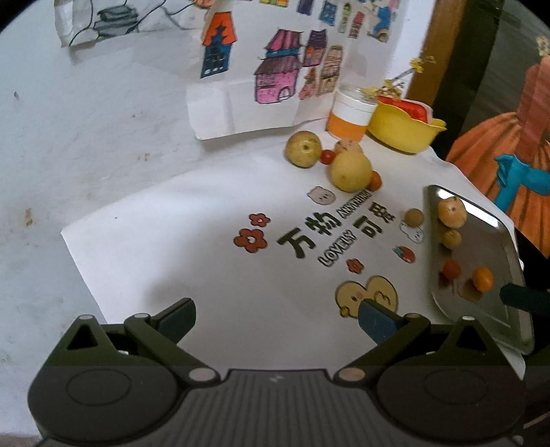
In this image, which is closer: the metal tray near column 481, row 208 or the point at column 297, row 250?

point at column 297, row 250

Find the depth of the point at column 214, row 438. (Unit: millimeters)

37

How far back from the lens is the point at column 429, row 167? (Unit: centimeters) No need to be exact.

49

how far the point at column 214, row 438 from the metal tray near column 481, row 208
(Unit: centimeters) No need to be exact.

55

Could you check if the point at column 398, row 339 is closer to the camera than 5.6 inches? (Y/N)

Y

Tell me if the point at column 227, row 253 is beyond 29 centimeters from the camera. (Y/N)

N

